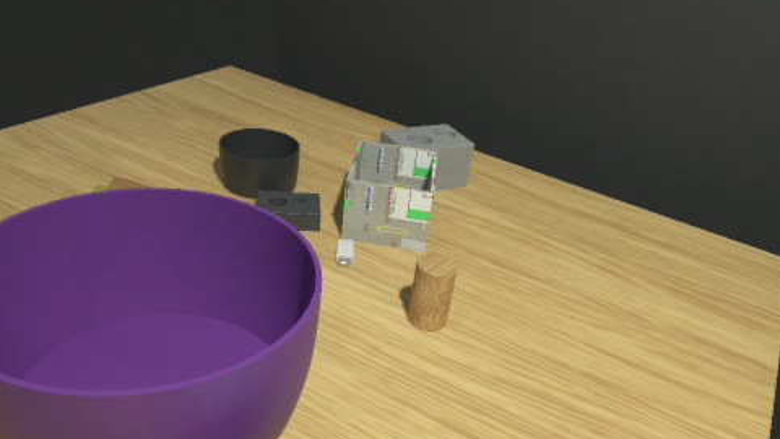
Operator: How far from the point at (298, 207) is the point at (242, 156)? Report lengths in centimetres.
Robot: approx. 15.5 cm
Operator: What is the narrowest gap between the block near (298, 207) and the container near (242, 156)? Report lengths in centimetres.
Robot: approx. 1.7 cm
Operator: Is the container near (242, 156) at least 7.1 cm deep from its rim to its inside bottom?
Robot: no
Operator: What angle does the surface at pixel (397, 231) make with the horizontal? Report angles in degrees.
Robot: approx. 90°
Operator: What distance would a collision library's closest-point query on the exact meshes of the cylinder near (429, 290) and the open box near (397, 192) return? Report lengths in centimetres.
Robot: approx. 10.7 cm
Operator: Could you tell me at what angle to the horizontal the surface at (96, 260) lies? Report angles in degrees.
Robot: approx. 84°
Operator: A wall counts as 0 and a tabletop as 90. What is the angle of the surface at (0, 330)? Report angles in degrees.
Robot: approx. 10°
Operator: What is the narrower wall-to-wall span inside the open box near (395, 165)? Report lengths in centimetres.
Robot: approx. 8.8 cm
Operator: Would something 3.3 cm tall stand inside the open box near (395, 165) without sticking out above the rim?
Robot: yes
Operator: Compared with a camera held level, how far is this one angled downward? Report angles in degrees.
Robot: approx. 29°
